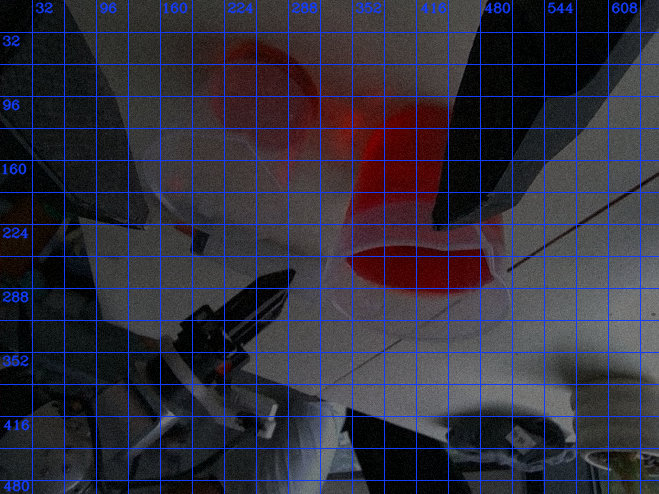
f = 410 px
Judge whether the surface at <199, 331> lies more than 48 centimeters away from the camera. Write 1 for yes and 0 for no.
0
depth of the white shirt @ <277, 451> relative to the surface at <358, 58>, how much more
~66.1 centimeters.
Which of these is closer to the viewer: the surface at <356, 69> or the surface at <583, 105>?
The surface at <583, 105>.
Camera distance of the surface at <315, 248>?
~36.4 centimeters.
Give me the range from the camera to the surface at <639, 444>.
~37.9 centimeters.
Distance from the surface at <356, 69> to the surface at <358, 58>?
~0.7 centimeters.
